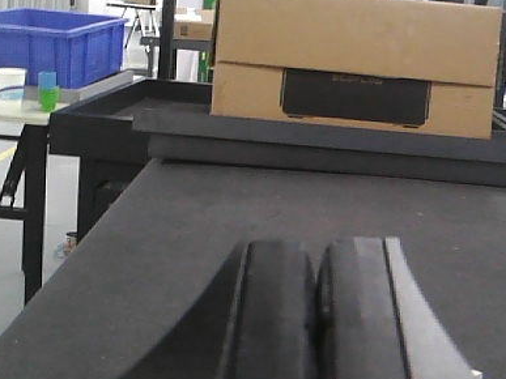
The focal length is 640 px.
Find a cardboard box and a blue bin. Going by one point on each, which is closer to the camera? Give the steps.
Cardboard box: pixel (306, 55), depth ≈ 104.4 cm
Blue bin: pixel (73, 45), depth ≈ 162.9 cm
Comparison: 104.4 < 162.9
Closer to the camera: cardboard box
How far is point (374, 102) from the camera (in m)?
1.057
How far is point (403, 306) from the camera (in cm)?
9.3
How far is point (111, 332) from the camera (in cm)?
52.6
